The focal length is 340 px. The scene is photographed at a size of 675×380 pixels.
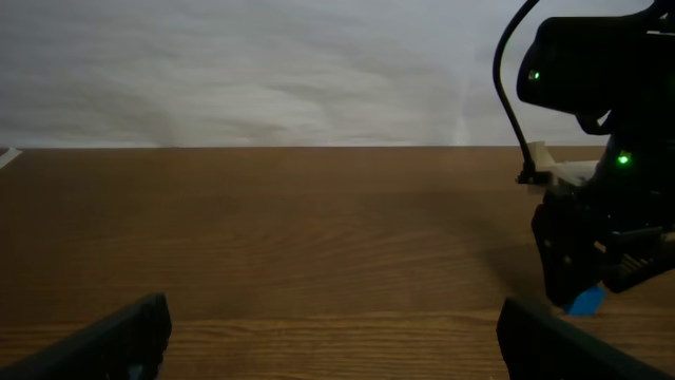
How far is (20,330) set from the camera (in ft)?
0.962

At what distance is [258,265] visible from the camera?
1.199ft

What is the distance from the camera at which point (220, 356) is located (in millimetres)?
274

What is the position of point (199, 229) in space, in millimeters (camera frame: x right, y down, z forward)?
(-159, 48, 419)

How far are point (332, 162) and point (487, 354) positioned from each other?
382mm

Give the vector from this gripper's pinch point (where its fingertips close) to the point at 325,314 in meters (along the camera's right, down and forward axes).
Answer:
(-0.004, 0.077, 0.215)

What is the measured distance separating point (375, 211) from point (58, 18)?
559 mm

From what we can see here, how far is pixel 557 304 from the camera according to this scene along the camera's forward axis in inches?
12.13

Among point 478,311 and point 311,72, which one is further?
point 311,72

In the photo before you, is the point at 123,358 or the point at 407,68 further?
the point at 407,68

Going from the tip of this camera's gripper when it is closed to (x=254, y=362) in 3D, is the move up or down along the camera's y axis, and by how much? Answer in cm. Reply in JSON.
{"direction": "down", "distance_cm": 10.1}

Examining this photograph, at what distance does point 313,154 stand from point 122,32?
1.172 ft

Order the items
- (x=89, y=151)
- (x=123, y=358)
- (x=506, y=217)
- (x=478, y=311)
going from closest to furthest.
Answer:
1. (x=123, y=358)
2. (x=478, y=311)
3. (x=506, y=217)
4. (x=89, y=151)

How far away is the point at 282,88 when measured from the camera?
0.588 metres

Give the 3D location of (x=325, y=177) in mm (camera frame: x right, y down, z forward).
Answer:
(-7, -20, 539)

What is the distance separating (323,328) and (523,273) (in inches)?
8.70

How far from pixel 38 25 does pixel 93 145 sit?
197 mm

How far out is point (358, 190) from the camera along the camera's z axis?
0.506m

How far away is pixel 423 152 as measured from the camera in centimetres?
62.6

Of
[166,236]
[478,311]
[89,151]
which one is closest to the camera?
[478,311]

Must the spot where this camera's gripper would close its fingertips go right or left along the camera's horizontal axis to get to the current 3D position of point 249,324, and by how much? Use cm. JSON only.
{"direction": "left", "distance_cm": 7.1}

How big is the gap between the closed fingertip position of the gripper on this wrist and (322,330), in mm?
217

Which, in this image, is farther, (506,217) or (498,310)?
(506,217)

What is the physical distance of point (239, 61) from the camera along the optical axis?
0.562 meters

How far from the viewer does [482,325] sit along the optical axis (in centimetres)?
30.2

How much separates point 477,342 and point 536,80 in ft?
0.697

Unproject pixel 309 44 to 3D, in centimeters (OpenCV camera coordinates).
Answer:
(-3.3, -23.7, 55.4)
